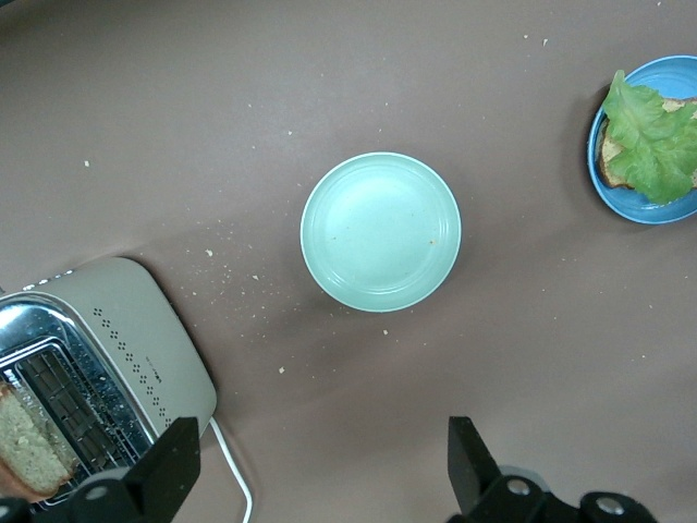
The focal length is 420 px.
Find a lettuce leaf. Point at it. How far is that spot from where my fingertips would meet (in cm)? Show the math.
Where the fingertips would meet: pixel (325, 425), depth ≈ 16.4 cm
Lettuce leaf: pixel (657, 162), depth ≈ 48.1 cm
Forward = object depth − fingertip depth = 48.1 − 16.4 = 31.7 cm
Right of the fingertips ≈ 36.1 cm
Down from the fingertips ≈ -18.1 cm
Straight-line distance = √(forward² + right² + down²) = √(31.7² + 36.1² + (-18.1)²) = 51.3 cm
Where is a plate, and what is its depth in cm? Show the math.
Location: (381, 228)
Edge pixels: (301, 232), (461, 232)
Size in pixels = 461 − 301 = 160 px
Actual size ≈ 19.9 cm
Depth = focal length × actual size ÷ size in pixels = 420 × 19.9 ÷ 160 = 52.2 cm
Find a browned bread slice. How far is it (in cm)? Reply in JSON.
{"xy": [611, 147], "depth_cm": 50.0}
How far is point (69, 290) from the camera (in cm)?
38.9
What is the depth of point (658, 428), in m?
0.623
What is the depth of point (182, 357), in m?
0.507
